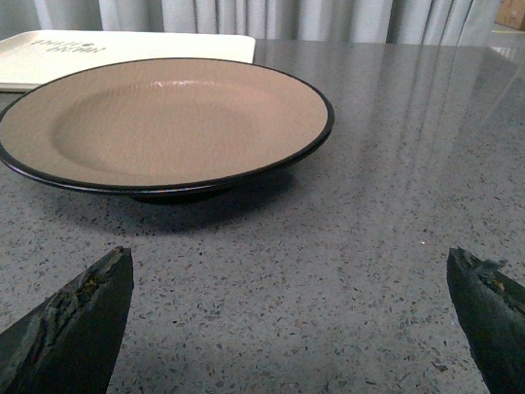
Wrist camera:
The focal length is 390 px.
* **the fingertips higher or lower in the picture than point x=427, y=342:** higher
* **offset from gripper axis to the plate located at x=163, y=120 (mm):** 78 to the left and 51 down
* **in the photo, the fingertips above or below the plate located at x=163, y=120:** below
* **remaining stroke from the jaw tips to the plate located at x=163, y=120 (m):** 0.22
